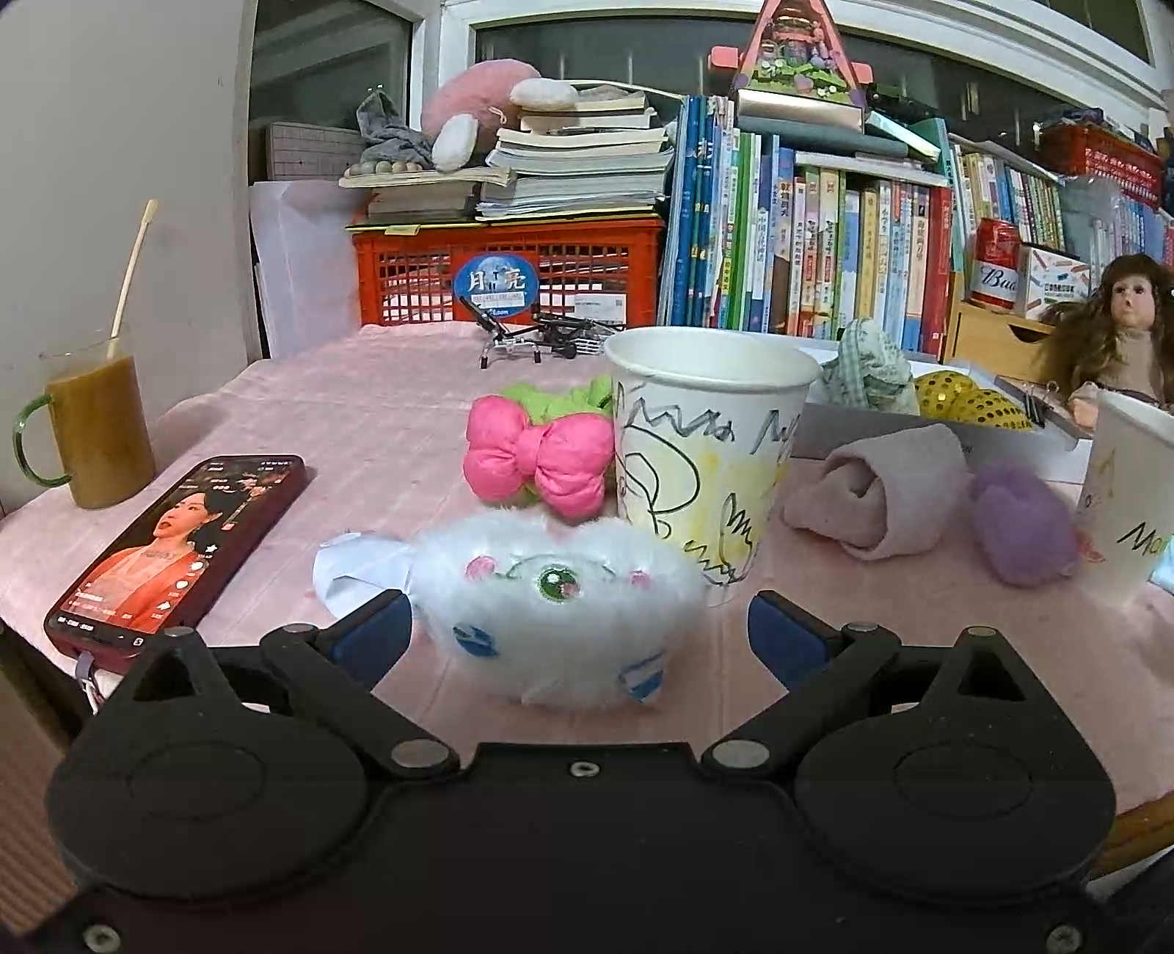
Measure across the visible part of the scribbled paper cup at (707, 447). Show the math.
Real span: about 5.9 cm
Endpoints: (614, 416), (781, 472)
Span in pixels = sqrt((781 - 614)^2 + (472 - 416)^2) = 176 px
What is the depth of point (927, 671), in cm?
7.7
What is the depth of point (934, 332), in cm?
56.4
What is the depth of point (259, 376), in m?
0.463
